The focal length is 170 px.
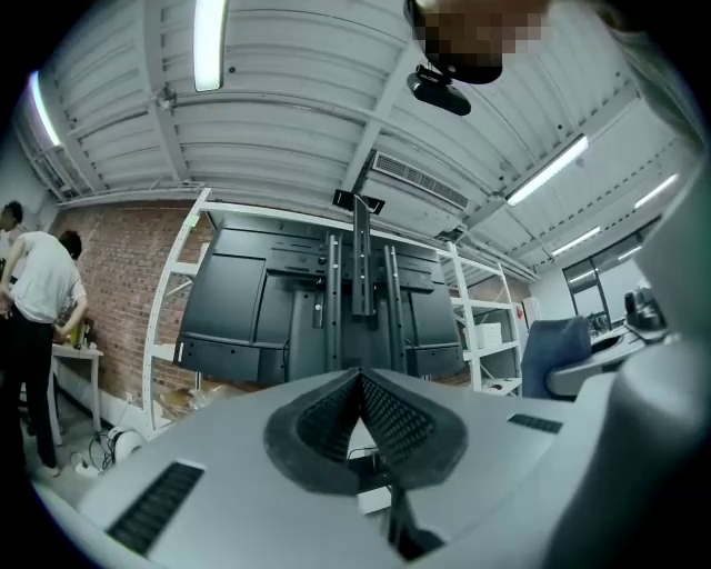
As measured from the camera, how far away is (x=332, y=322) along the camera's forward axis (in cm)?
46.3

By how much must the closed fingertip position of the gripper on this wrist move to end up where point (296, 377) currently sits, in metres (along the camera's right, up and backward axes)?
(-0.187, -0.220, -0.336)

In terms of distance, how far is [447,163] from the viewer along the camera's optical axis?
147.3 cm

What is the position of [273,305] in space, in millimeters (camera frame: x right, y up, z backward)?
(-288, -69, -550)

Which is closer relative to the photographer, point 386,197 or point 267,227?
point 267,227

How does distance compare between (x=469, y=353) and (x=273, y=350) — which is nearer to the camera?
(x=273, y=350)

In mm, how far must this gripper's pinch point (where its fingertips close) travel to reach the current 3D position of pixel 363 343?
466

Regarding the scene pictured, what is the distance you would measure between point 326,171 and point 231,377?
199.5 centimetres

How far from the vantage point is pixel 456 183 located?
1685 millimetres

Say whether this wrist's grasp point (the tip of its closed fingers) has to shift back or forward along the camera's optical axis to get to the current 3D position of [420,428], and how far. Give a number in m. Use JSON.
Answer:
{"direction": "back", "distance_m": 0.056}

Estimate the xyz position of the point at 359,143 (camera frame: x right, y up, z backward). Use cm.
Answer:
(2.8, 131.0, -128.1)

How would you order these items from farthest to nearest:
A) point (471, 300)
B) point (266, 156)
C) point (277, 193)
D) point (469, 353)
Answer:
point (277, 193), point (266, 156), point (471, 300), point (469, 353)

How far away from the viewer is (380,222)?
1.967 m

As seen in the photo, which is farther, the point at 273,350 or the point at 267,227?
the point at 267,227

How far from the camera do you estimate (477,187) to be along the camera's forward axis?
1.675 metres

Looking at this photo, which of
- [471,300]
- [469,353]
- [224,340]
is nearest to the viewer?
[224,340]

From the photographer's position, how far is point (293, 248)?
1.871ft

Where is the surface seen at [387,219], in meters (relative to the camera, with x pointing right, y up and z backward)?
(0.372, 0.799, -1.934)

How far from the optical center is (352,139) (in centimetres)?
132.4

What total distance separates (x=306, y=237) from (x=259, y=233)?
20.7 cm

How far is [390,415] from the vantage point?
0.241 ft

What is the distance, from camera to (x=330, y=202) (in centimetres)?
197.2

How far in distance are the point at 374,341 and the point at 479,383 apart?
1.118m

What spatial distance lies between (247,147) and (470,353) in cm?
281.2

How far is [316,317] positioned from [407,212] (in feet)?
5.737

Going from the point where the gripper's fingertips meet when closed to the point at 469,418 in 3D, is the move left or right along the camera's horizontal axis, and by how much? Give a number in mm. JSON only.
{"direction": "right", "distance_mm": 32}

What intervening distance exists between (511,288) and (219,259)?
183.08 inches
